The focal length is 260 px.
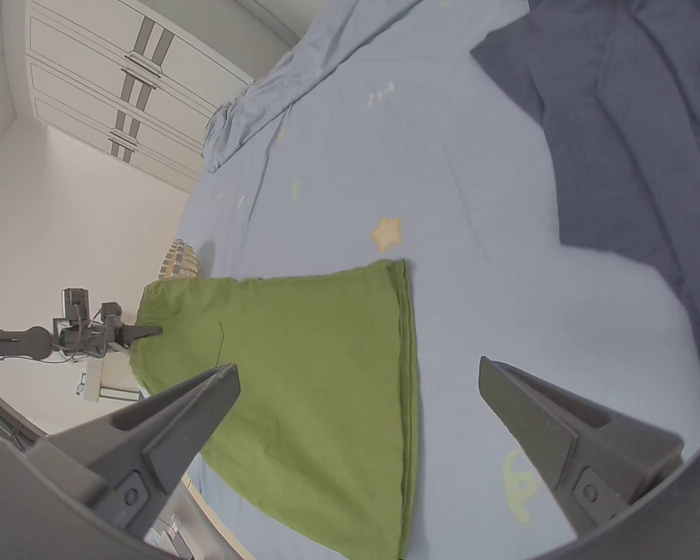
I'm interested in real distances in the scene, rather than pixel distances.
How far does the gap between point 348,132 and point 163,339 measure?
478 millimetres

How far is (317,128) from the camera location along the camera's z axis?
0.421m

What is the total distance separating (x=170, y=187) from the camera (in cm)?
204.7

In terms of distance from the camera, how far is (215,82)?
101.1 cm

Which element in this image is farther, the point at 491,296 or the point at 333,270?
the point at 333,270

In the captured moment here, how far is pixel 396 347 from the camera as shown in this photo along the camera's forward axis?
0.692ft

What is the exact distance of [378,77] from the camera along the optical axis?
0.343 meters

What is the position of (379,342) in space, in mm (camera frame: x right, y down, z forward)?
(26, 55, 223)

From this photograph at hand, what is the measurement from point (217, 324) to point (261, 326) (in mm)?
110

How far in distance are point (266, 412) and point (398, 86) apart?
460 millimetres

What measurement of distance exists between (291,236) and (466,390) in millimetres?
300

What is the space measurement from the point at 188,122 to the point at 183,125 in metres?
0.064

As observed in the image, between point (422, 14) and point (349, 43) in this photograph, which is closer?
point (422, 14)

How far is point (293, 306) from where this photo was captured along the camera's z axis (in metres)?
0.304

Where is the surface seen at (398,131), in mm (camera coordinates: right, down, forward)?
(60, -180, 279)

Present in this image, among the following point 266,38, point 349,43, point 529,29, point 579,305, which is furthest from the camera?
point 266,38

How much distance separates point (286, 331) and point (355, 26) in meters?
0.618

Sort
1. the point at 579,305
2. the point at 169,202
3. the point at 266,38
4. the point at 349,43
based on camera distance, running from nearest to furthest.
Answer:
the point at 579,305, the point at 349,43, the point at 266,38, the point at 169,202

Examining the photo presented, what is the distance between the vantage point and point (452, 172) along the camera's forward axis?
8.59 inches

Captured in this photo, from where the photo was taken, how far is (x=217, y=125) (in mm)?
954

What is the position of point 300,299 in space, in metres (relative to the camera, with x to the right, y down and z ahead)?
(-0.057, 0.023, 0.299)

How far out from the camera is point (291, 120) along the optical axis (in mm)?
528

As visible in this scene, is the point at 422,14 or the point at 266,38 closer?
the point at 422,14
